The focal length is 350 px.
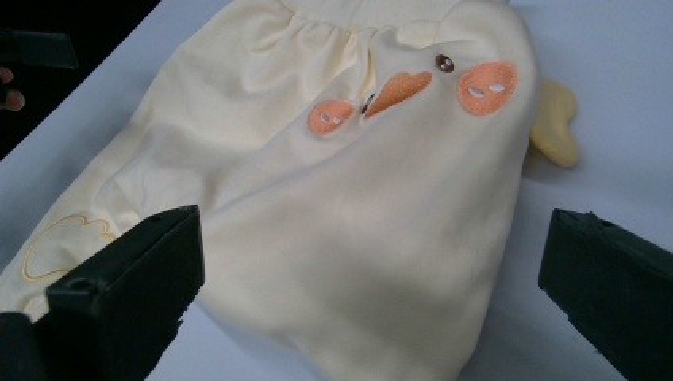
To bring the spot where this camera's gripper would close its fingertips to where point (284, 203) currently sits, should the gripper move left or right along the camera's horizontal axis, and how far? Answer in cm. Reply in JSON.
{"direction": "left", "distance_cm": 3.0}

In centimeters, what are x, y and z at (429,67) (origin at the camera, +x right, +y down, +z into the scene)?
(4.3, -5.7, 16.0)

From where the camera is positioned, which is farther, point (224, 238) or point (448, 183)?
point (224, 238)

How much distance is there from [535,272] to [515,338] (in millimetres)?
27

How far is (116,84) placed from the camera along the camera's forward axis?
413mm

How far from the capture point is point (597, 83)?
16.4 centimetres

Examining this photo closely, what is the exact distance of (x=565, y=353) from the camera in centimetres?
11.9

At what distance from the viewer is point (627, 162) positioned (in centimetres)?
14.1

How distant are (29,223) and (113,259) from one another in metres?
0.369

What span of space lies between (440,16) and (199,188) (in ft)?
0.532

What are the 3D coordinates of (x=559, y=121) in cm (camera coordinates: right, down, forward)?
(10.0, -3.1, 15.3)

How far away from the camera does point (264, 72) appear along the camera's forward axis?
26.0cm

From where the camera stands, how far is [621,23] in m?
0.174

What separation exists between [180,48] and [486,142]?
0.264m

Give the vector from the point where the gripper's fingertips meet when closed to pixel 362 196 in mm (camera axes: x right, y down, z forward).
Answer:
(2, -4, 24)

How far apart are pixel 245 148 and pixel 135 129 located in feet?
0.412

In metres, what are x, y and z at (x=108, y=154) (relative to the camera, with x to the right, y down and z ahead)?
(-0.195, -0.030, 0.295)

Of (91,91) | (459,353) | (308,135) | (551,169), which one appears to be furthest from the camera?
(91,91)

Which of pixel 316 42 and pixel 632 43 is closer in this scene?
pixel 632 43

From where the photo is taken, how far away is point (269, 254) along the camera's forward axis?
0.142 metres

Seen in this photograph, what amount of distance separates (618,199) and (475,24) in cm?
10.2

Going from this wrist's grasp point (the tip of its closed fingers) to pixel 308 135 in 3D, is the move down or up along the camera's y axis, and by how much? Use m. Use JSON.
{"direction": "up", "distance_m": 0.035}

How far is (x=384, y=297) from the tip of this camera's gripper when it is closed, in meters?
0.035

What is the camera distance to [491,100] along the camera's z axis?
14.4 centimetres

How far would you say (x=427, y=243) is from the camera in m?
0.123

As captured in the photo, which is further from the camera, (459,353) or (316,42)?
(316,42)

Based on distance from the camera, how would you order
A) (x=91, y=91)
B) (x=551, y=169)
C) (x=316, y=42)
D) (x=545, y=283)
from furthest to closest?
(x=91, y=91) > (x=316, y=42) > (x=551, y=169) > (x=545, y=283)
